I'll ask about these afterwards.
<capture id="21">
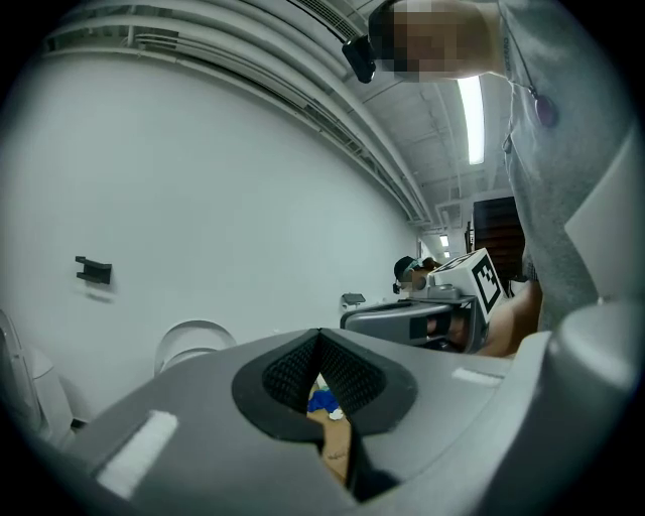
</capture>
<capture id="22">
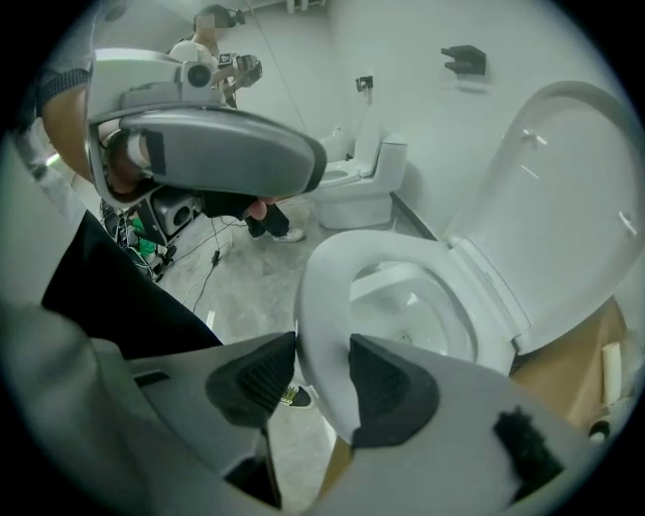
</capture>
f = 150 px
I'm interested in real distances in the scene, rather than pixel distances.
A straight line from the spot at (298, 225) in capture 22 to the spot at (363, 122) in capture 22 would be 91 centimeters long.
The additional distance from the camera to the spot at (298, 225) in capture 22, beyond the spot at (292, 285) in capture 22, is 35 centimeters.
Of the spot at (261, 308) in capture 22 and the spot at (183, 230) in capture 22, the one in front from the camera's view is the spot at (261, 308) in capture 22.
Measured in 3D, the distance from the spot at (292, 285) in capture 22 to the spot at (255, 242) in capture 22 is 59 centimeters.
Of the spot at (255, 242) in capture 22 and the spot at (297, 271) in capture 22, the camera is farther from the spot at (255, 242) in capture 22.
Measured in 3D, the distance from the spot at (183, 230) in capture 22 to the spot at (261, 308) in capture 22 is 197 centimeters.
